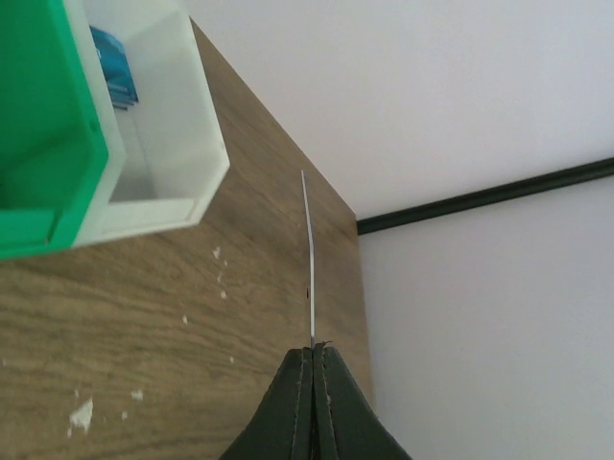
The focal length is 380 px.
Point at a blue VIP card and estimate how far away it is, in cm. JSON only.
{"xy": [111, 53], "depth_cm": 30.4}
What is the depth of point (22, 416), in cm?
20.8
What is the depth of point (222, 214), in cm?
42.5
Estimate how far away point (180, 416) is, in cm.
30.7
